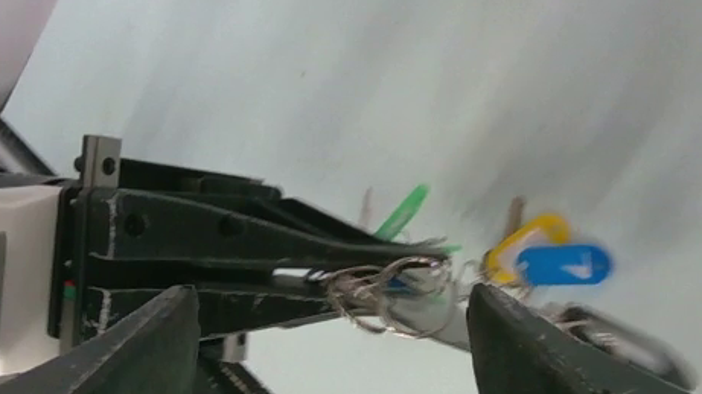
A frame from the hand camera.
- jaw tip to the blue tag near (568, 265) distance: 24 cm
